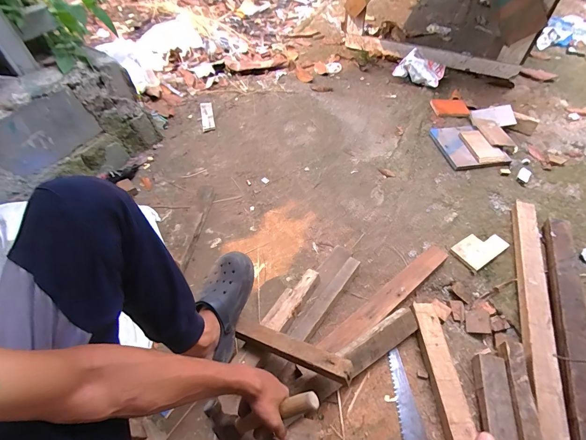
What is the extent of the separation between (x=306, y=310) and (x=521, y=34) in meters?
1.689

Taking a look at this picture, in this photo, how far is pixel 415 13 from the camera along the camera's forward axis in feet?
7.526

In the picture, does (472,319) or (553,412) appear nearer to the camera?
(553,412)

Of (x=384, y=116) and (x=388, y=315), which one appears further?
(x=384, y=116)

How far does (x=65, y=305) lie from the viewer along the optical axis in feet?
1.249

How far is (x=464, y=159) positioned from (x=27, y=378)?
4.724ft

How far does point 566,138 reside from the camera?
4.629 ft

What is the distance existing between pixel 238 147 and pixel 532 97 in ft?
5.084

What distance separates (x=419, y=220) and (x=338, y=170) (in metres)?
0.378

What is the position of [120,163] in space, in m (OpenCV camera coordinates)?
(-0.707, -0.232, 1.292)

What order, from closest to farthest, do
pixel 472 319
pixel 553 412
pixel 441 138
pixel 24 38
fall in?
1. pixel 553 412
2. pixel 472 319
3. pixel 24 38
4. pixel 441 138

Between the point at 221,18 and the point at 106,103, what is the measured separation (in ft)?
5.102

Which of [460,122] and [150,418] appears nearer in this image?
[150,418]

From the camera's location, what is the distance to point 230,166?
1.319 meters

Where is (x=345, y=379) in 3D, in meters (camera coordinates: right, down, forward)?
(0.105, 0.320, 0.631)

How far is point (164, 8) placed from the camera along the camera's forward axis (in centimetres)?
213.9

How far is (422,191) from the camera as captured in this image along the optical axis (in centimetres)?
120.4

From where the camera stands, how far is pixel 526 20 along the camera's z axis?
1481 mm

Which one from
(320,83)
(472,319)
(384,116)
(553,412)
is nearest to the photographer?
(553,412)

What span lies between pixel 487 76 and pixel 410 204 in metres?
1.119

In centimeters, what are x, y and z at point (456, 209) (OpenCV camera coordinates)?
(59.6, -3.7, 115.0)

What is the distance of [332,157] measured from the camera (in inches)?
52.97

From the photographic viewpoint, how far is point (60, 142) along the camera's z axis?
1.100 metres
